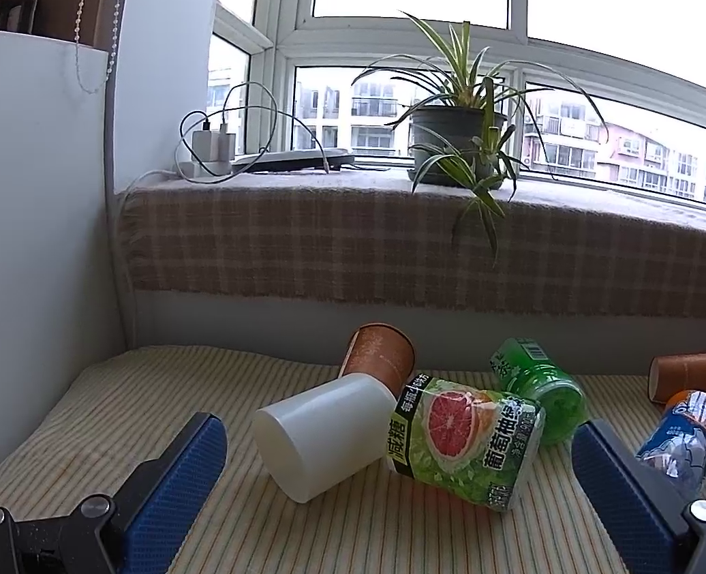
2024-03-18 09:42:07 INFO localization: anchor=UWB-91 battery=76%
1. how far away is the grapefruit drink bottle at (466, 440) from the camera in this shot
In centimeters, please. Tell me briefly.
24.2 cm, roughly.
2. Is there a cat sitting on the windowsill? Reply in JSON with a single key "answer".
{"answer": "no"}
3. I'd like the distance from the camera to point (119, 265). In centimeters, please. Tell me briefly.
About 50.8 cm.
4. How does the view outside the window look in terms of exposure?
It is very bright, with the sky washed out to white.
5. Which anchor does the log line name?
UWB-91
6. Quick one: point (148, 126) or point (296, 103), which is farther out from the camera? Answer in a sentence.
Point (296, 103) is further.
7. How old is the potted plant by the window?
The photo can't show how old the plant is.
